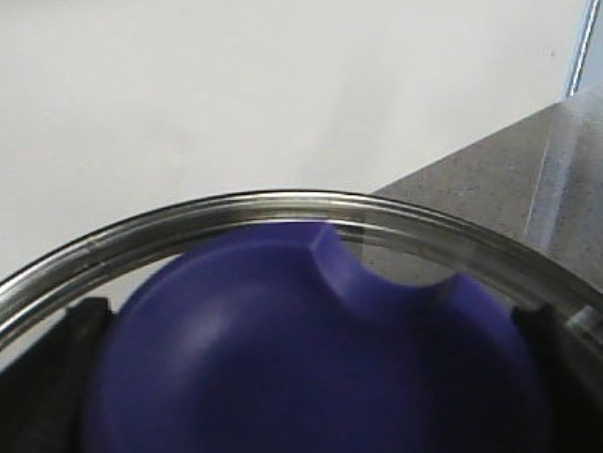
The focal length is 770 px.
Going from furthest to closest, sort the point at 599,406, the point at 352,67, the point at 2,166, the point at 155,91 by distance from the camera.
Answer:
the point at 352,67 > the point at 155,91 > the point at 2,166 > the point at 599,406

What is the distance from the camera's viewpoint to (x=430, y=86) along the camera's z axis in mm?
649

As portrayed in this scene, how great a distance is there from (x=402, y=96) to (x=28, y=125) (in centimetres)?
32.2

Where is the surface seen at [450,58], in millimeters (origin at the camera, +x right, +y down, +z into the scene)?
(128, -144, 648)

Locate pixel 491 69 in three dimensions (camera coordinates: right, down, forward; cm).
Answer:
(17.7, -14.6, 70.4)

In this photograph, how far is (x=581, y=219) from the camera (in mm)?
662

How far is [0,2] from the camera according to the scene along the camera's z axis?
36.0 centimetres

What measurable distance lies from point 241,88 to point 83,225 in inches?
5.14

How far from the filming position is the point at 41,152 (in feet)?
1.37

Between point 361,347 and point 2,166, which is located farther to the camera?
point 2,166

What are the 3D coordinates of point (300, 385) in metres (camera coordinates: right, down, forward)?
(0.000, 0.023, 0.116)

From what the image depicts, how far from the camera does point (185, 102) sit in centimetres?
46.9

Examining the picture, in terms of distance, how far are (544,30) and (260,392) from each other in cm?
70.1

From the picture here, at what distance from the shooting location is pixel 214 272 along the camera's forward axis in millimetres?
122

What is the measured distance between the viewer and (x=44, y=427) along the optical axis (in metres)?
0.10

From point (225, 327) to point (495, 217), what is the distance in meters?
0.56

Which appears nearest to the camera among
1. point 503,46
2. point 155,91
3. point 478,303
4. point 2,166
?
point 478,303

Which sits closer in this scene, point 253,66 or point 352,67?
point 253,66

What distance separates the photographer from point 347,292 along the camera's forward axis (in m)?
0.12

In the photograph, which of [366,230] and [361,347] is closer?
[361,347]

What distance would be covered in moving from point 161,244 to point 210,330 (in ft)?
0.22

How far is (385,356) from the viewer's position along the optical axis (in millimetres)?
117
